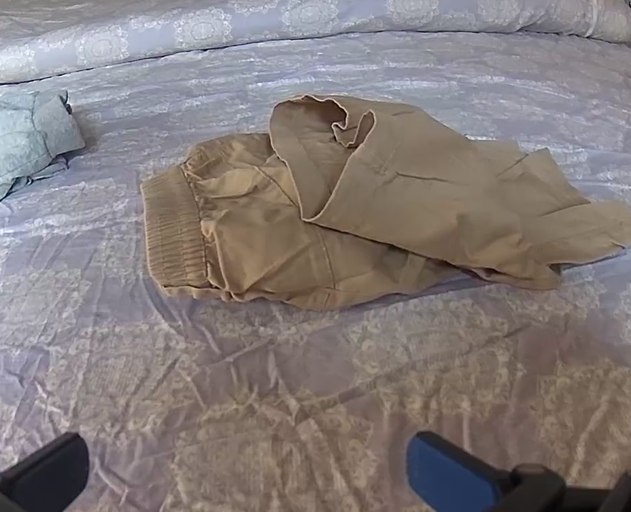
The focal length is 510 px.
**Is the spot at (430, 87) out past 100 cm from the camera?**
no

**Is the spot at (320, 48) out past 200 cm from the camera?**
no

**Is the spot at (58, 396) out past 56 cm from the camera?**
no

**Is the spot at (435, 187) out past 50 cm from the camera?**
no

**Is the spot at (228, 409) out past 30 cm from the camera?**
no

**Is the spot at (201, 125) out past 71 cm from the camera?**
no

